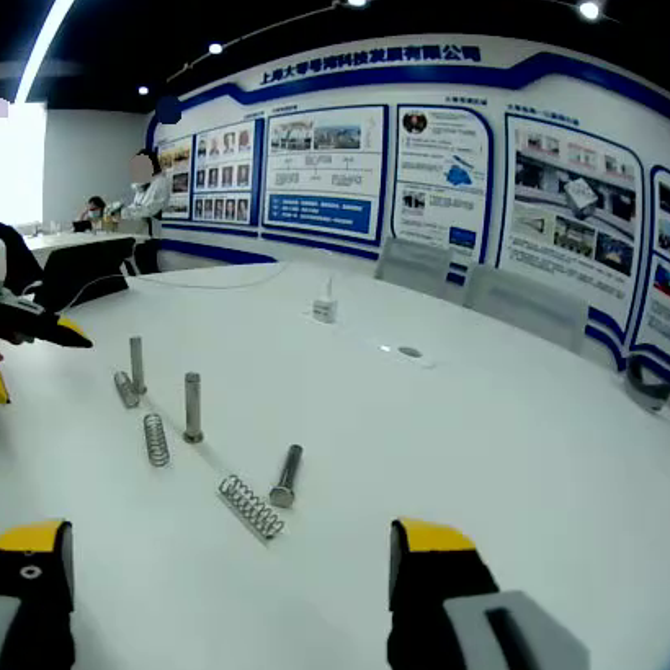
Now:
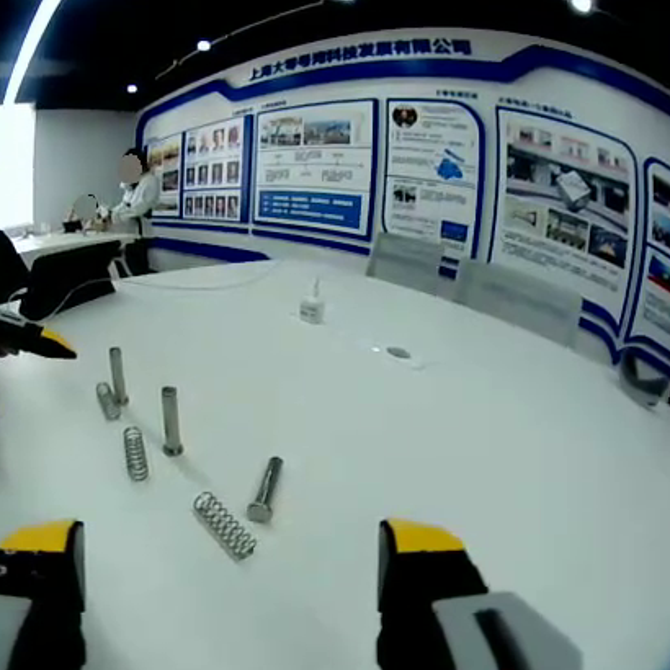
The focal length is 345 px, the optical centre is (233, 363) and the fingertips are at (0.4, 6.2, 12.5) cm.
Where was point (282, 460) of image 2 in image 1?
[302, 448]
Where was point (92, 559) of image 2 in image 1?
[92, 552]
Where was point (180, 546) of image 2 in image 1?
[201, 529]
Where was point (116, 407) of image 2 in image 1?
[135, 396]
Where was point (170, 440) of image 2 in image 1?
[191, 427]
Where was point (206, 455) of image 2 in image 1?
[226, 442]
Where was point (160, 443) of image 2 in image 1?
[181, 430]
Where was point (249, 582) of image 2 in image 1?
[270, 567]
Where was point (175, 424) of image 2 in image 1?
[197, 411]
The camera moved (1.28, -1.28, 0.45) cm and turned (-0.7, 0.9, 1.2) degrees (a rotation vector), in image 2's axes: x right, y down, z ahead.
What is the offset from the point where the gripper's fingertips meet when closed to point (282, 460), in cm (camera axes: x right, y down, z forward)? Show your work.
Match in image 1: (302, 448)
Lens distortion: small
Without the rotation = (302, 448) rotated by (0.7, -0.9, -1.2) degrees = (298, 442)
Shift in y = 442 - 460 = -18 px
Pixels from centre = 442 - 363 = 79 px
Depth = (focal length * move down - pixels from centre * move ahead) / shift = (345 * (-1.28) - 79 * 0.45) / (-18) = (-441.6 - 35.55) / (-18) = -477.15 / (-18) = 26.5 cm
Right of the camera: about 3.9 cm
Down from the camera: about 7.7 cm
From the fingertips = (right, down, depth) - fingertips = (3.9, 7.7, 26.5) - (0.4, 6.2, 12.5) = (3.5, 1.5, 14.0) cm
Would closing now pinch that exact spot? no
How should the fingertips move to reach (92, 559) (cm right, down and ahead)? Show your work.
Match in image 1: (92, 552)
Lens distortion: too large to triangulate
Depth: about 17.4 cm
Right of the camera: about -8.6 cm
Down from the camera: about 12.1 cm
From the fingertips = (right, down, depth) - fingertips = (-8.6, 12.1, 17.4) - (0.4, 6.2, 12.5) = (-9.0, 5.9, 4.9) cm
Would closing now pinch that exact spot? no
